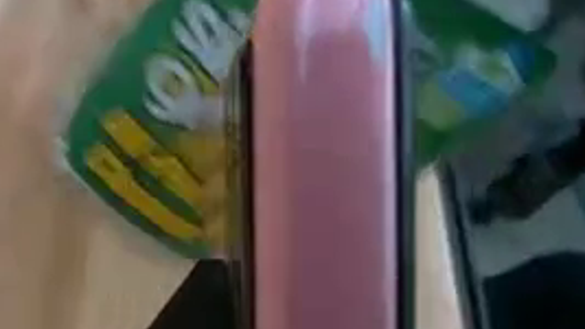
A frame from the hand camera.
Tell me the distance between the surface at 266,110 and the surface at 268,268. [centimetres]
Answer:
Somewhere around 1.4 centimetres.
What's the depth to the surface at 268,126 in centimetres?
Answer:
Depth: 6.4 centimetres.
what depth is the surface at 266,110 at
[centimetres]
Answer:
That's 6.4 centimetres.
how far between the surface at 369,16 and the surface at 395,108
[centimetres]
Answer:
Roughly 0.9 centimetres.
Please tell me the depth of the surface at 395,108 as seen from the camera. [centimetres]
Answer:
I'd say 6.4 centimetres.
